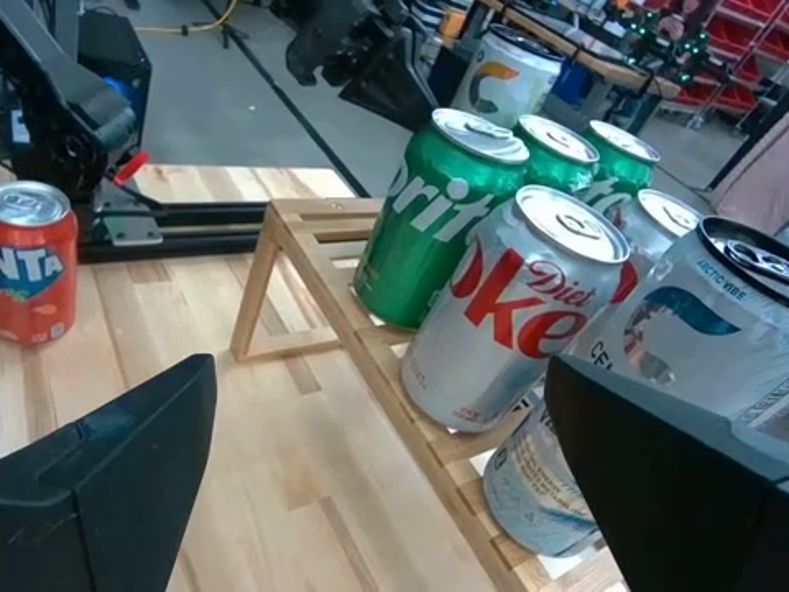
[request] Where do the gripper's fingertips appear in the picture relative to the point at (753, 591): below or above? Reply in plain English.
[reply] The gripper's fingertips appear above the point at (753, 591) in the picture.
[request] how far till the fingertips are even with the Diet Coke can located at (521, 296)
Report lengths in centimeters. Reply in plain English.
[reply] I'd say 11.3 centimetres.
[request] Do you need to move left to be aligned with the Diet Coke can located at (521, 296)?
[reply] Nope
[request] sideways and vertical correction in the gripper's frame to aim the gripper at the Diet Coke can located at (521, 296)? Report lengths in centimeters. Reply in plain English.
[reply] Go 6.3 centimetres right and 2.5 centimetres down.
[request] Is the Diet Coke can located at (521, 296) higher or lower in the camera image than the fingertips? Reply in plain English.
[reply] The Diet Coke can located at (521, 296) is higher in the camera image.
